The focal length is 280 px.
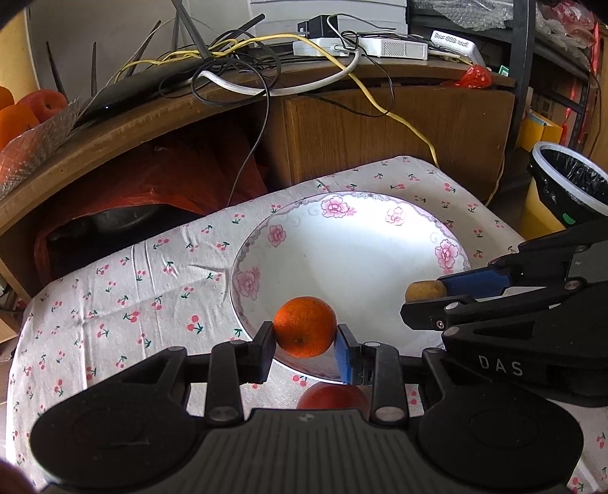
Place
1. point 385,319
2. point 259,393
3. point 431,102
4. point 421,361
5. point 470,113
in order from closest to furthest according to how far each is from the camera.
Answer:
point 421,361, point 259,393, point 385,319, point 431,102, point 470,113

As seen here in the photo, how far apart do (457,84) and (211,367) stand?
462 mm

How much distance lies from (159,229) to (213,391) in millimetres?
334

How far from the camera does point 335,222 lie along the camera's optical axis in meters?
0.268

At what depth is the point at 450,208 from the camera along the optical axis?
286 mm

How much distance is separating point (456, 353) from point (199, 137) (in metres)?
0.432

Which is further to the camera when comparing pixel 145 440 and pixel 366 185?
pixel 366 185

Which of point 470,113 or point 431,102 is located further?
point 470,113

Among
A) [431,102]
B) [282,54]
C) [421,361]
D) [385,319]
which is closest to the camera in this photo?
[421,361]

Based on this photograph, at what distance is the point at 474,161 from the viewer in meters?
0.416

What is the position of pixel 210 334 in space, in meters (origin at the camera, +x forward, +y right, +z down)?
(0.212, -0.076, 0.059)

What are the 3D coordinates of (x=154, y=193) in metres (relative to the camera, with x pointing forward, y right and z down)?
(0.289, -0.175, -0.078)

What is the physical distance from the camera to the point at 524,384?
6.4 centimetres

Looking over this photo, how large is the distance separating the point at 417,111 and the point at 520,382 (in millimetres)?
358

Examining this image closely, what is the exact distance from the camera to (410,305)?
0.161 metres

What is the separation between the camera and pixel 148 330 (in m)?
0.213

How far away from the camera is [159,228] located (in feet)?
1.127

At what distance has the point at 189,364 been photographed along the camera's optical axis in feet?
0.296

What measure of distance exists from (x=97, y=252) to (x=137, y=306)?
16.1 cm

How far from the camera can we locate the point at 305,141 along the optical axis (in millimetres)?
304

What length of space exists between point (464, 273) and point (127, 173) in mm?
383

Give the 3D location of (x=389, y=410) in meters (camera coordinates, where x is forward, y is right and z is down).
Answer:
(0.061, 0.021, 0.037)

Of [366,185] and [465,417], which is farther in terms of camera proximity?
[366,185]
